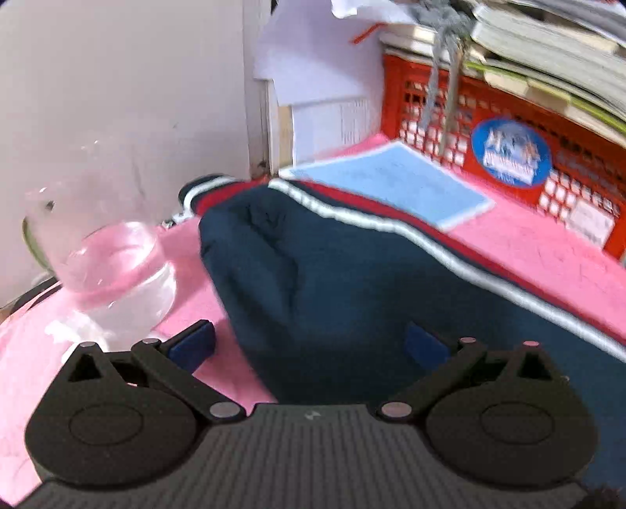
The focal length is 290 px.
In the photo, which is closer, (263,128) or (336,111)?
(263,128)

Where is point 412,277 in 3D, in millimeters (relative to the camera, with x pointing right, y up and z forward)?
(60, -14, 168)

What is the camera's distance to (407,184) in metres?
0.28

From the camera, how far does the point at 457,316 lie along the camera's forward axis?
0.15 m

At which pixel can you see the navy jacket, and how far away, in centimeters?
(333, 274), 16.6 centimeters

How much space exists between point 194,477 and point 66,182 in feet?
0.69

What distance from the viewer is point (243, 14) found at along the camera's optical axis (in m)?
0.18

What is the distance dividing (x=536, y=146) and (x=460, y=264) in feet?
0.63

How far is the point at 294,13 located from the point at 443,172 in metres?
0.24

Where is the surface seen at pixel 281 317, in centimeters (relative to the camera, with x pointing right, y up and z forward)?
(-1.6, -3.2, 14.4)

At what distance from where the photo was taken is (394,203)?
0.24 metres

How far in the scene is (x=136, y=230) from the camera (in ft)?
0.47

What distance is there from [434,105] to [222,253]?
288mm

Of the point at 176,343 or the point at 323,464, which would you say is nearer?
the point at 323,464

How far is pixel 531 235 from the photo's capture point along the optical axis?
227 millimetres

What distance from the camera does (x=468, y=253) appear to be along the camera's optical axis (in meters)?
0.19

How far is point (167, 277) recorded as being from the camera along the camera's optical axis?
0.504 feet

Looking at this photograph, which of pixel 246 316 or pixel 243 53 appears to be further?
pixel 243 53

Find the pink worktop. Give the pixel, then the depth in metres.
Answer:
(548, 251), 0.208 metres
